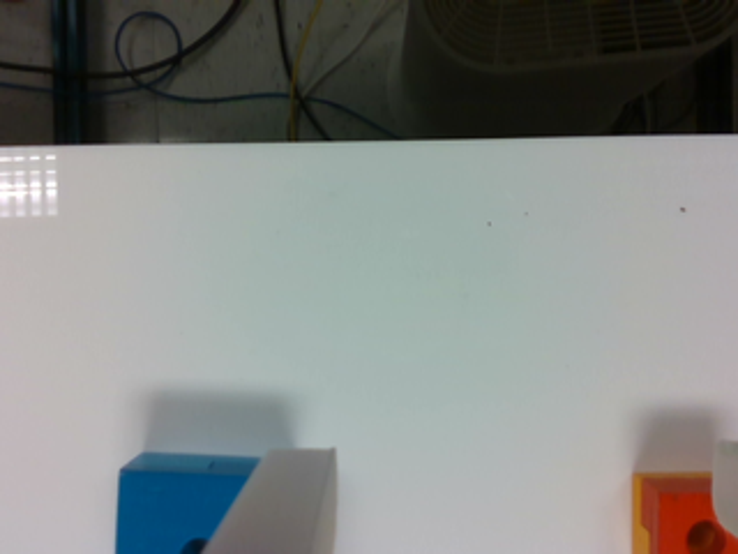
i need the depth for the orange-topped block
(in cm)
Answer "missing" if you can't see it.
29.4 centimeters
